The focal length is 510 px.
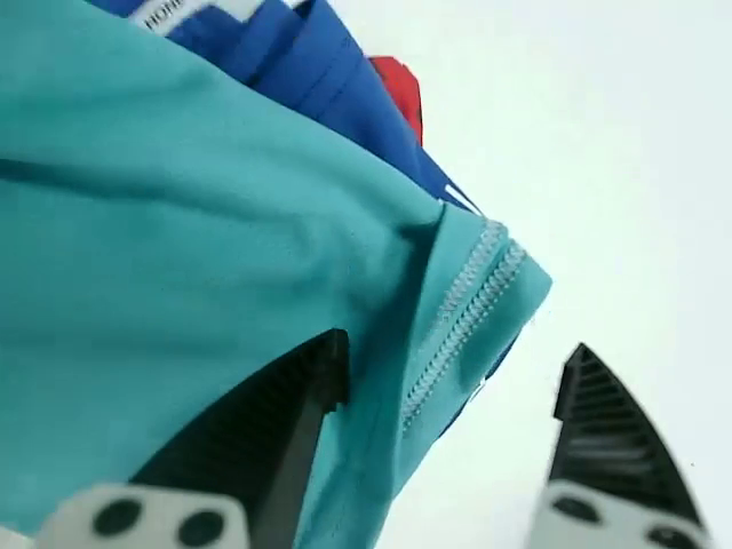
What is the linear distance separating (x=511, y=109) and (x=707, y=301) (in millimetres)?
159

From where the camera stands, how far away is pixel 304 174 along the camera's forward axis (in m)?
0.162

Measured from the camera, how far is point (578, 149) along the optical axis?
0.260m

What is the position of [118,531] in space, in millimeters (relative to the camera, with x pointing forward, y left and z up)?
(68, 34, -34)

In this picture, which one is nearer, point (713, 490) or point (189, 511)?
point (189, 511)

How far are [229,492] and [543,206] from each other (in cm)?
21.8

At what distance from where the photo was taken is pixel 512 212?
25.4 cm

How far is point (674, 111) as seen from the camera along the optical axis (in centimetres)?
27.2

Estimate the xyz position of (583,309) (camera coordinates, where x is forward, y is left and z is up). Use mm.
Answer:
(270, -108, -18)

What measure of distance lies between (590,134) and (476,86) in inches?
2.60

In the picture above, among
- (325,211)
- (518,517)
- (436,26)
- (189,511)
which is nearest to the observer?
(189,511)

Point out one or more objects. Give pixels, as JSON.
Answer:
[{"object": "teal shirt", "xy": [173, 253]}]

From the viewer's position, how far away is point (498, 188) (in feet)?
0.824

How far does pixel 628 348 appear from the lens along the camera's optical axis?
11.01 inches

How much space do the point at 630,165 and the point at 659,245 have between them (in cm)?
4.7

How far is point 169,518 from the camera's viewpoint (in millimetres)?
71

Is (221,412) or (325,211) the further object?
(325,211)

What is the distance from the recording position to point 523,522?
271 mm
